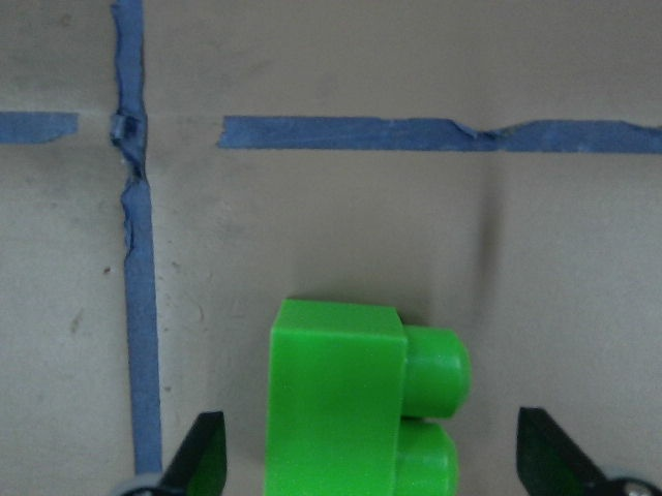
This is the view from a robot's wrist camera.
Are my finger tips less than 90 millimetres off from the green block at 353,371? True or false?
True.
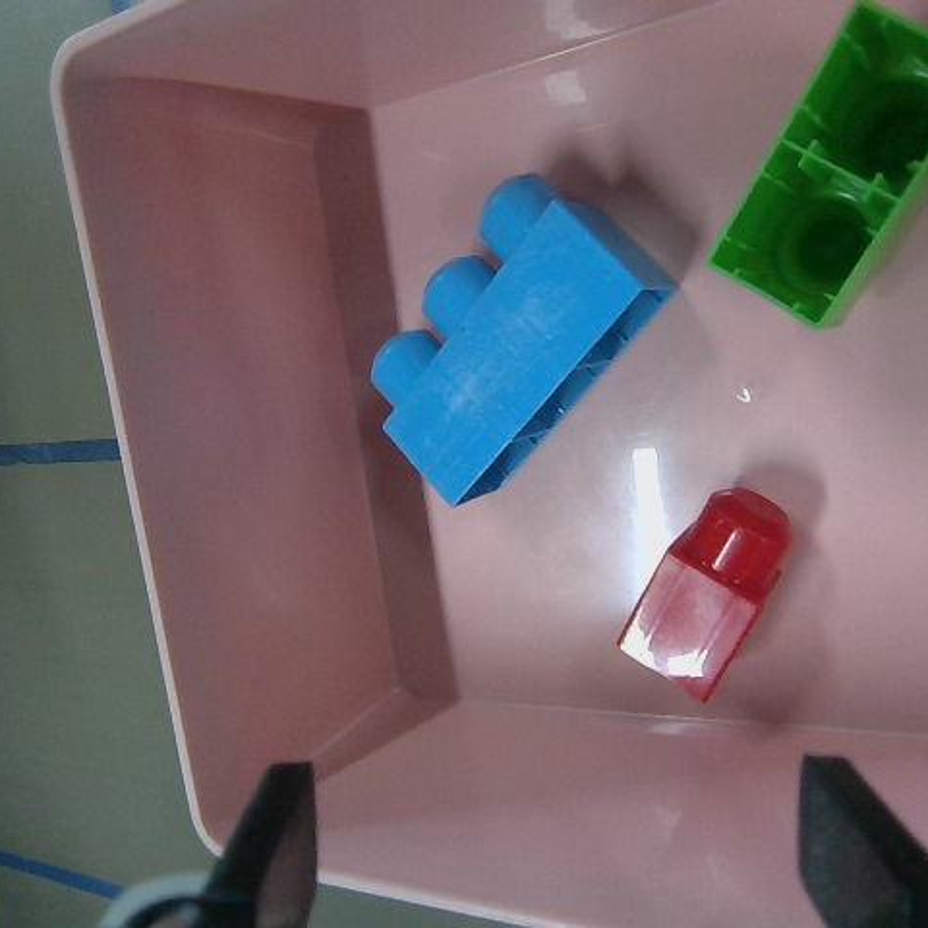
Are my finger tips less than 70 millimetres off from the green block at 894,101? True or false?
False.
